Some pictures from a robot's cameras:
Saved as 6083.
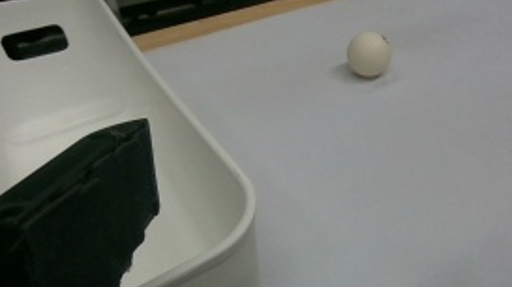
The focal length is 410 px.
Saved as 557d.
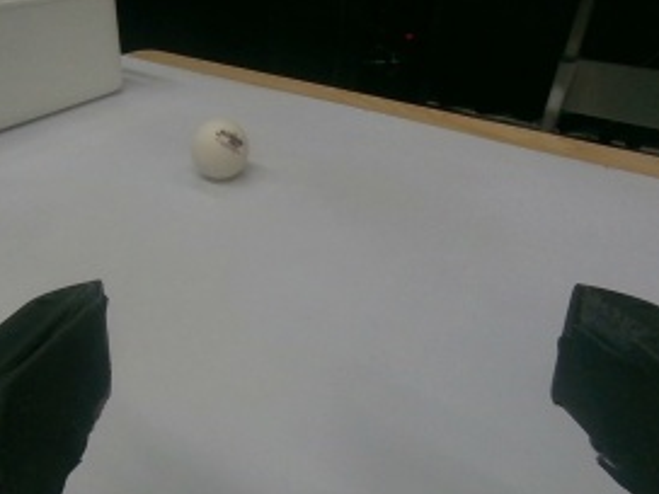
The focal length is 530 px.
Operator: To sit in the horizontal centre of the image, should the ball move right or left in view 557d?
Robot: right
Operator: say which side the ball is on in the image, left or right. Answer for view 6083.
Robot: right
